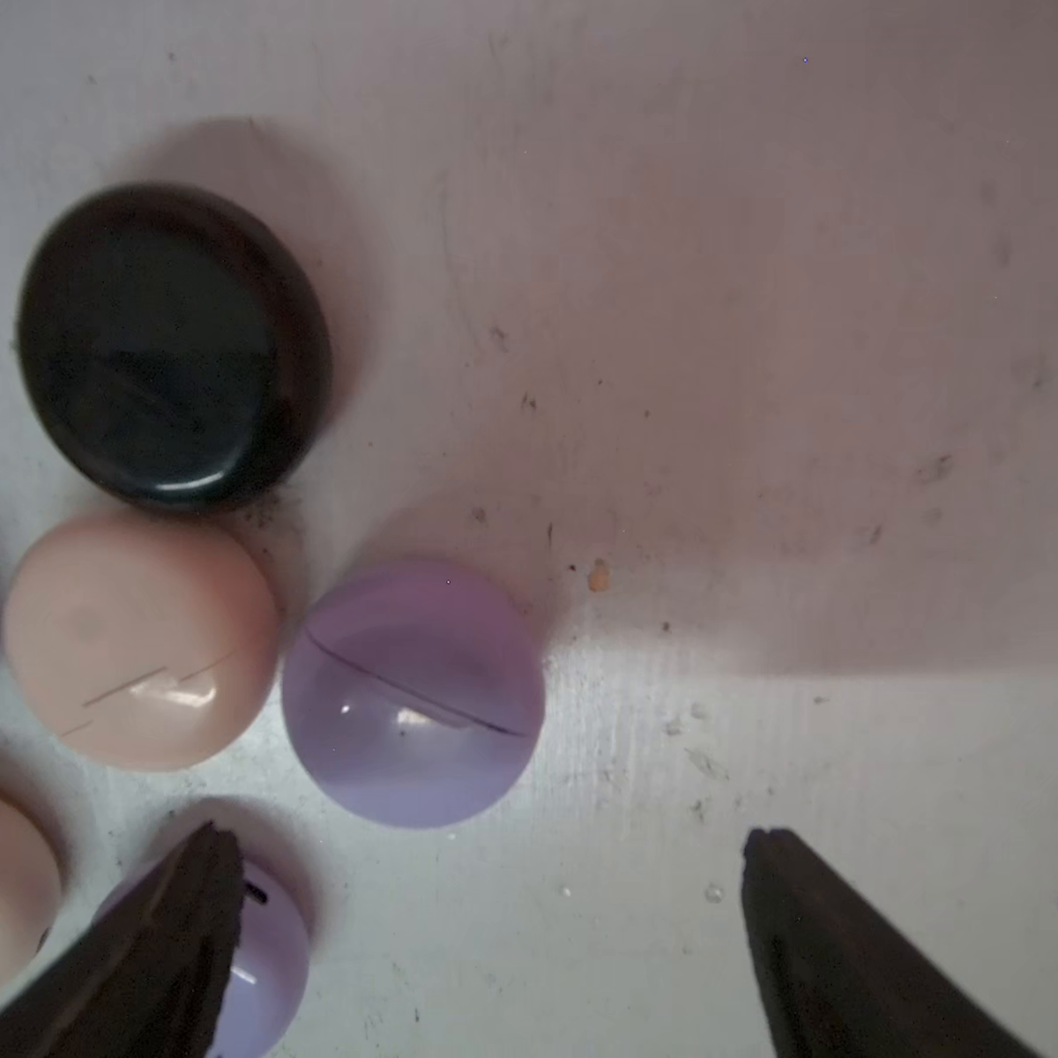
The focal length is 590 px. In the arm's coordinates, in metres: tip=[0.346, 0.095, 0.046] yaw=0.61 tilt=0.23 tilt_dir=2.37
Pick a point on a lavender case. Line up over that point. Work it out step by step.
Lavender case: pixel (413, 690)
Where the gripper would land: (512, 809)
Error right in the picture ≈ -0.018 m
Error up in the picture ≈ 0.022 m
Picture right, in the arm's axes = (cos(yaw), sin(yaw)) = (cos(0.61), sin(0.61)) = (0.820, 0.573)
Picture up, in the arm's axes = (-sin(yaw), cos(yaw)) = (-0.573, 0.820)
Move = error right × picture right + error up × picture up = -0.018 × (0.820, 0.573) + 0.022 × (-0.573, 0.820) = (-0.027, 0.008) m
Target = tip + move = (0.346, 0.095) + (-0.027, 0.008) = (0.319, 0.103) m
Length of the move = √((-0.027)² + 0.008²) = 0.028 m
Lined up before moving (within 0.02 m)? 0.028 ≥ 0.02, so no
